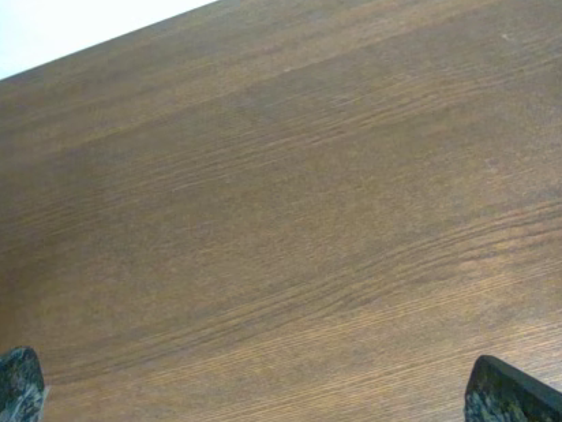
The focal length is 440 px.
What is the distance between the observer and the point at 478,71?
48.0cm

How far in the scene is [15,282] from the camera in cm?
46.7

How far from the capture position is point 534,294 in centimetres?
38.8

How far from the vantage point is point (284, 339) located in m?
0.40

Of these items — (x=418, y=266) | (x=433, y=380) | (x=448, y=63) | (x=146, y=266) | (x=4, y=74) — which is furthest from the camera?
(x=4, y=74)

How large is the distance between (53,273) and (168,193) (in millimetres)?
150

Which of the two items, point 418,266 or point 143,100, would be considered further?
point 143,100

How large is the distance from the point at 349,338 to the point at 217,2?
449 millimetres

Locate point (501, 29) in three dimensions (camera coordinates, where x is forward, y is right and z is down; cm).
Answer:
(49.6, 24.1, -19.9)

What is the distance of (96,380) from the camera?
0.41 m

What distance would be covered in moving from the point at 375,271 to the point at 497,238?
0.372 feet

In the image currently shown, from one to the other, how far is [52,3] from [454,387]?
593mm

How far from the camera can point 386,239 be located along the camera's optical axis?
42.5 cm

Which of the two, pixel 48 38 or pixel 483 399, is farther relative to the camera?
pixel 48 38

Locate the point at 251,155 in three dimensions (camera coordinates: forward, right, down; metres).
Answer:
(0.483, -0.033, -0.061)

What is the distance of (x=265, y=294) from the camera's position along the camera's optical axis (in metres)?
0.42

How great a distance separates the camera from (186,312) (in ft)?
1.40

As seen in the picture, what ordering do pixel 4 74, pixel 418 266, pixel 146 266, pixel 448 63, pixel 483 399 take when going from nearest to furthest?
1. pixel 483 399
2. pixel 418 266
3. pixel 146 266
4. pixel 448 63
5. pixel 4 74

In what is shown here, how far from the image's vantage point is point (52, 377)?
0.42 m

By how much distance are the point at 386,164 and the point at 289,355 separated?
21.1cm

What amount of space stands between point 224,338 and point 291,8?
1.314 ft

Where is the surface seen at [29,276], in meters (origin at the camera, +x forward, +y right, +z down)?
(0.467, -0.274, 0.071)
